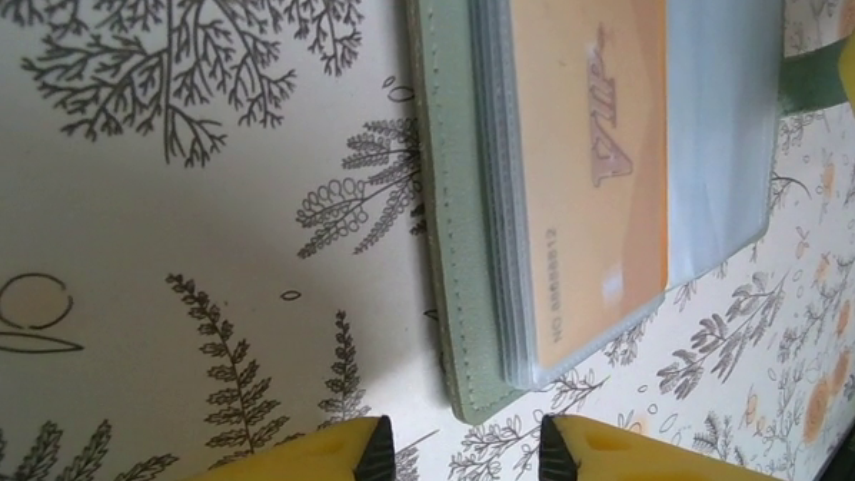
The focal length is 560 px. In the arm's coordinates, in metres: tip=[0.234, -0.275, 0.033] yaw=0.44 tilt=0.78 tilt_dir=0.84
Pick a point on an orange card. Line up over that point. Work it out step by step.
Orange card: at (588, 135)
Where the gripper would land: (397, 401)
Offset right in the picture ≈ 0.039 m
Offset up in the picture ≈ 0.050 m
Picture right, in the arm's axes = (cos(yaw), sin(yaw)) = (cos(0.44), sin(0.44)) = (0.905, 0.426)
Picture up, in the arm's axes = (-sin(yaw), cos(yaw)) = (-0.426, 0.905)
Move = offset right · picture right + offset up · picture up = 0.039 · (0.905, 0.426) + 0.050 · (-0.426, 0.905) = (0.014, 0.062) m
New position = tip + move = (0.234, -0.275) + (0.014, 0.062) = (0.248, -0.213) m
Length of the move = √(0.014² + 0.062²) = 0.064 m
Already lined up (within 0.02 m)? 0.064 ≥ 0.02, so no
